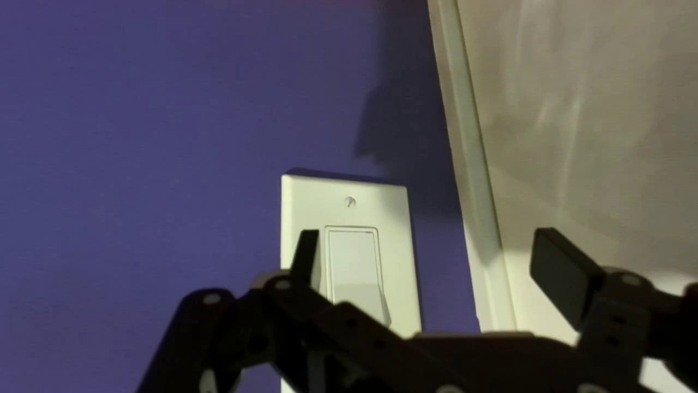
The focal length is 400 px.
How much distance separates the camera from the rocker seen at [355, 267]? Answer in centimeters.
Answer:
22
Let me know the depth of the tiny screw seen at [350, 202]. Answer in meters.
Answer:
0.23
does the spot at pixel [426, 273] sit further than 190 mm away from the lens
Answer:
Yep
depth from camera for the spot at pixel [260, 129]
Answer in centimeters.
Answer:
23
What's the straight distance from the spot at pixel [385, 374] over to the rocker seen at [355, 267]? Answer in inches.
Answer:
6
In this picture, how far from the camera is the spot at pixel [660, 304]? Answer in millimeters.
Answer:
111
